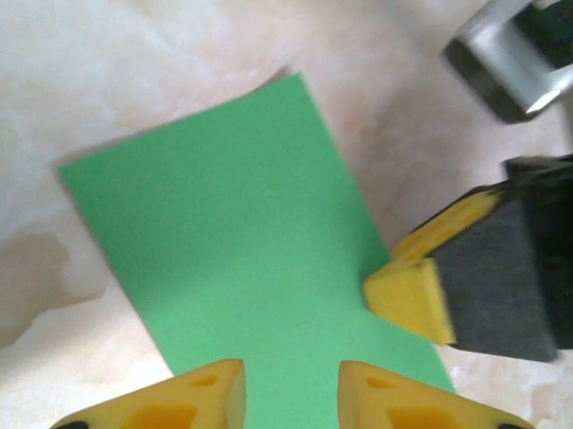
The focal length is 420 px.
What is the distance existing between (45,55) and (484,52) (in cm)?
14.5

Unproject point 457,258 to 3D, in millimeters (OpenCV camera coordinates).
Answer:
(59, 15, 142)

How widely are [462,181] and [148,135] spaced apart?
17.5 centimetres

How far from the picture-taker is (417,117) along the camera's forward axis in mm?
219

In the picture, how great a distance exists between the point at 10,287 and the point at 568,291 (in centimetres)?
17.6

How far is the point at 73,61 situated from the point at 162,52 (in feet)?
0.097

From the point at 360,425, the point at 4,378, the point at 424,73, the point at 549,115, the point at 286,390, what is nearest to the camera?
the point at 360,425

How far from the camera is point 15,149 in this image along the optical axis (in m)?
0.121

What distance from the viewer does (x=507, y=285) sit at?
0.459ft

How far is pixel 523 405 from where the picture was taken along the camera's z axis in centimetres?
25.9

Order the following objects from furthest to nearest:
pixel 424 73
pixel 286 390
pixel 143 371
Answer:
1. pixel 424 73
2. pixel 286 390
3. pixel 143 371

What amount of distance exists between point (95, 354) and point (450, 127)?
0.206 m

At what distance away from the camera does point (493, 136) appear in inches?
10.11

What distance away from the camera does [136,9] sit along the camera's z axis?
0.143 metres

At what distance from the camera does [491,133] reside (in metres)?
0.257

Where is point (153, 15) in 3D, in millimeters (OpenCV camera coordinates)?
(-46, -69, 146)

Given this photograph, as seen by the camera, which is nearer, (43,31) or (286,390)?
(43,31)

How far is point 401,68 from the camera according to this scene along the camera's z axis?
21.5cm

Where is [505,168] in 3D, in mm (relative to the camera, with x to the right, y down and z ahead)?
(103, -21, 196)

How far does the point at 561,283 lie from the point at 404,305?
5.4cm

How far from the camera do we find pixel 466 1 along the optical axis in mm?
251

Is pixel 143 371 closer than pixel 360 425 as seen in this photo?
No

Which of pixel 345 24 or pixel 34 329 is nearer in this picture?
pixel 34 329
